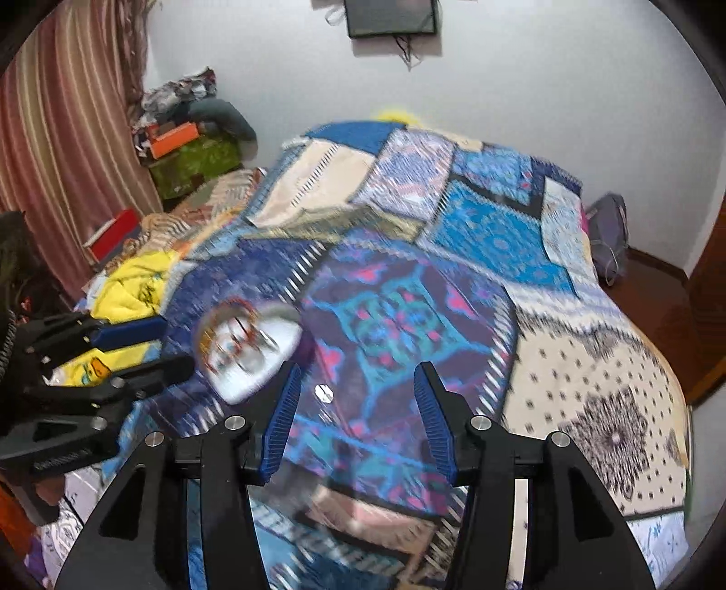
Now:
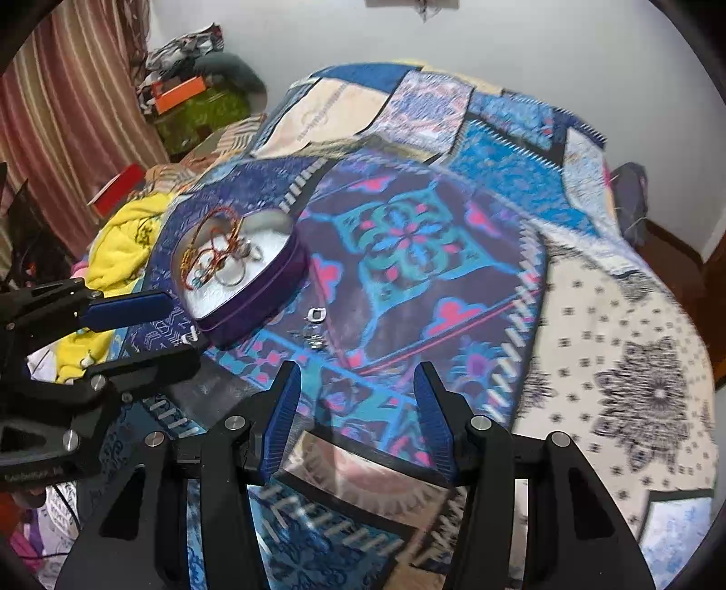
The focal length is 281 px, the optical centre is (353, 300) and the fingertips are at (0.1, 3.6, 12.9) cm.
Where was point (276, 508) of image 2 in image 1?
[301, 545]
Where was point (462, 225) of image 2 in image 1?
[443, 312]
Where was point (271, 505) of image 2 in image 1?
[298, 544]
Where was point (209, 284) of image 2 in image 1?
[231, 368]
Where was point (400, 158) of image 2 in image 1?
[390, 238]
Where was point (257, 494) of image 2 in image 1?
[285, 536]
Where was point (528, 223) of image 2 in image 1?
[503, 298]
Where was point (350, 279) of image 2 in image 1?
[350, 363]
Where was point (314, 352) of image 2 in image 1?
[324, 425]
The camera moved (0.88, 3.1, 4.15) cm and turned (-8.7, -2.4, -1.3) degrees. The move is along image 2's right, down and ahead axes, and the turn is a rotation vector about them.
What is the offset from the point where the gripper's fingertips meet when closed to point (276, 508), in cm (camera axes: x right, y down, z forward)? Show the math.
Same point in image 1: (301, 545)
Lens distortion: large, but it mostly cancels out here
With the camera's turn undone = (301, 545) rotated by (8.7, 2.4, 1.3) degrees = (314, 476)
Parallax in x = 314 − 276 = 38 px
Pixels from centre = 314 − 353 = -39 px
Depth = (focal length × move right − pixels from centre × move ahead) / parallax = (281 × 0.88 − (-39) × 4.15) / 38 = (247.28 − (-161.85)) / 38 = 409.13 / 38 = 10.8 cm
Right of the camera ≈ -3.9 cm
Down from the camera ≈ 10.4 cm
Offset = (right, down, depth) − fingertips = (-3.9, 10.4, 10.8) − (0.1, 3.6, 12.9) = (-4.0, 6.8, -2.1) cm
Between the fingers? no
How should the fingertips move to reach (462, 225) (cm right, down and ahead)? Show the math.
Same point in image 1: (443, 312)
Lens distortion: too large to triangulate
Estimated depth ≈ 19.3 cm
Right of the camera ≈ 8.1 cm
Down from the camera ≈ -5.5 cm
Offset = (right, down, depth) − fingertips = (8.1, -5.5, 19.3) − (0.1, 3.6, 12.9) = (8.0, -9.1, 6.4) cm
Between the fingers? no
